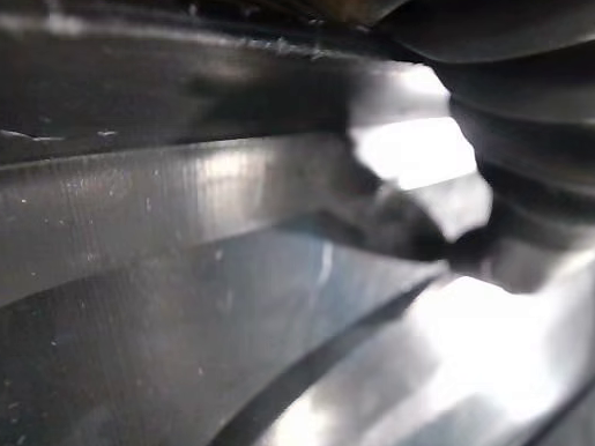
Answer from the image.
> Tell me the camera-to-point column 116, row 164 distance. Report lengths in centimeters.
6.6 centimeters
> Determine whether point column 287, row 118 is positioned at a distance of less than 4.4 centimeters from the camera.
No
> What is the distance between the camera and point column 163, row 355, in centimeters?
7.5 centimeters
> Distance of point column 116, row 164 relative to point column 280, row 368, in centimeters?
5.9 centimeters
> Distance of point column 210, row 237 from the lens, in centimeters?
7.6 centimeters
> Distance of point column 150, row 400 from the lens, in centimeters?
7.4 centimeters
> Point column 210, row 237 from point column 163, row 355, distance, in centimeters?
2.7 centimeters
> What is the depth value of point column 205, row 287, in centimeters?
7.8 centimeters
